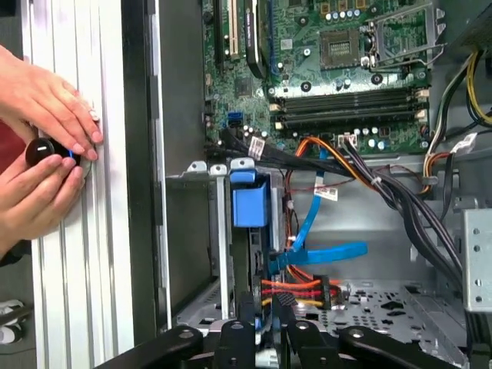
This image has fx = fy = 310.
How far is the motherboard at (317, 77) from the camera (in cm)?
33.9
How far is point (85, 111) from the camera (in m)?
0.412
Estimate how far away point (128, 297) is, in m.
0.417
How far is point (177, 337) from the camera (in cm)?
10.4
